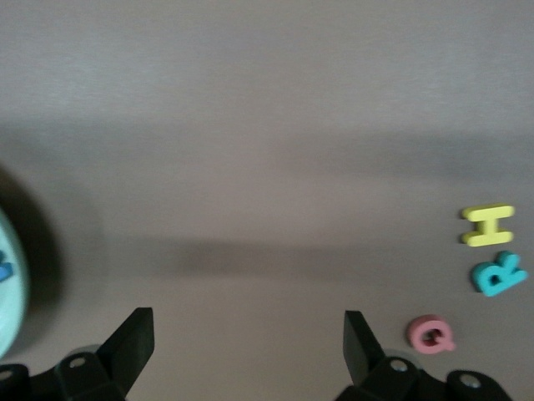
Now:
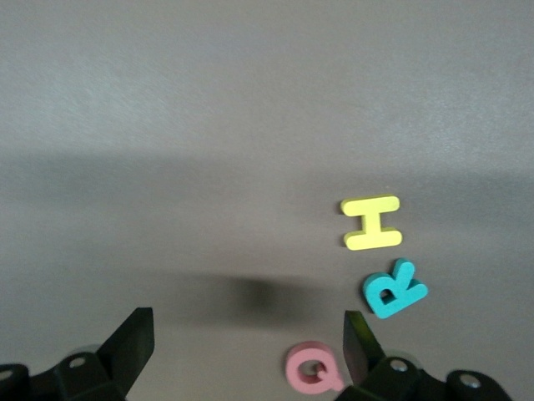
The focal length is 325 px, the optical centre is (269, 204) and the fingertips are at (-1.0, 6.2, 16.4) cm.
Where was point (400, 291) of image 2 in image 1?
[505, 276]
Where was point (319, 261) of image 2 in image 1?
[441, 255]
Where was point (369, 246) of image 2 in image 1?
[485, 243]
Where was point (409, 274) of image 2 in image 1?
[514, 263]
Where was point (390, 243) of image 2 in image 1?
[503, 240]
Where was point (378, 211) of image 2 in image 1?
[496, 217]
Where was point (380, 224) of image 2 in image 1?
[496, 227]
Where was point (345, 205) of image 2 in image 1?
[469, 213]
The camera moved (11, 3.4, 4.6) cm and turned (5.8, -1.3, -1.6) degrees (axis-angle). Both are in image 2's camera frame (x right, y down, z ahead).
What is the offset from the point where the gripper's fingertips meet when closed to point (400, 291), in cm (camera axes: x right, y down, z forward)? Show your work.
In image 1: (505, 276)
Lens distortion: small
With the camera's turn undone = (505, 276) rotated by (-5.8, 1.3, 1.6) degrees = (521, 320)
Disparity in x = 521 − 400 = 121 px
Pixels from centre = 521 − 269 = 252 px
Depth = (focal length × move right − pixels from centre × move ahead) ÷ disparity = (325 × 11 − 252 × 4.6) ÷ 121 = (3575 − 1159.2) ÷ 121 = 2415.8 ÷ 121 = 20.0 cm
Right of the camera ≈ 8.1 cm
Down from the camera ≈ 5.5 cm
Offset = (right, down, depth) − fingertips = (8.1, 5.5, 20.0) − (-1.0, 6.2, 16.4) = (9.1, -0.7, 3.6) cm
Is that point where the fingertips would close? no
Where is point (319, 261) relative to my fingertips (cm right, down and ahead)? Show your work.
In image 1: (441, 255)
Lens distortion: small
With the camera's turn undone = (441, 255) rotated by (-5.8, 1.3, 1.6) degrees = (453, 295)
Disparity in x = 453 − 319 = 134 px
Pixels from centre = 453 − 269 = 184 px
Depth = (focal length × move right − pixels from centre × move ahead) ÷ disparity = (325 × 11 − 184 × 4.6) ÷ 134 = (3575 − 846.4) ÷ 134 = 2728.6 ÷ 134 = 20.4 cm
Right of the camera = (x − centre x) × depth ÷ focal length = (319 − 269) × 20.4 ÷ 325 = 3.1 cm
Down from the camera = (y − centre y) × depth ÷ focal length = (261 − 204) × 20.4 ÷ 325 = 3.6 cm
Offset = (right, down, depth) − fingertips = (3.1, 3.6, 20.4) − (-1.0, 6.2, 16.4) = (4.1, -2.6, 4.0) cm
Is that point where the fingertips would close? no
